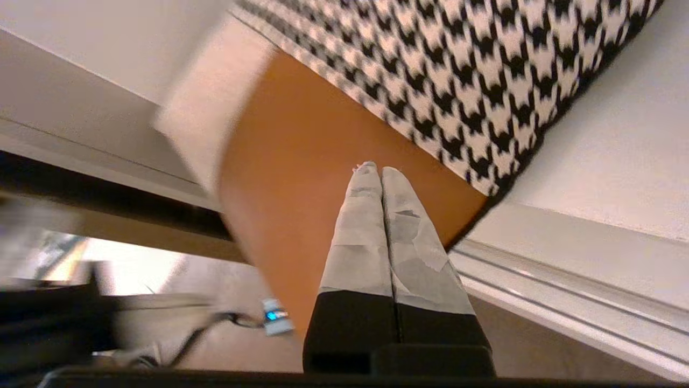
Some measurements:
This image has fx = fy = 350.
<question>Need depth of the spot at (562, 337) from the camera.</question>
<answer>approx. 61.7 cm</answer>
